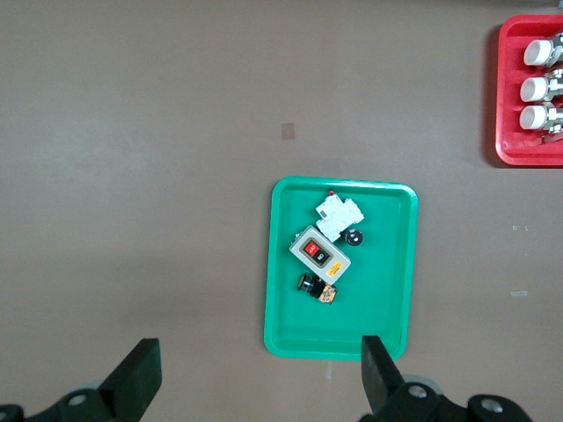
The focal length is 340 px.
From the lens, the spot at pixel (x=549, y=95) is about 23.8 inches away.
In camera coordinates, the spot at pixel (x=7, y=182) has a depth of 24.7 inches.
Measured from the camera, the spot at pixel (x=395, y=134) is 24.8 inches away.
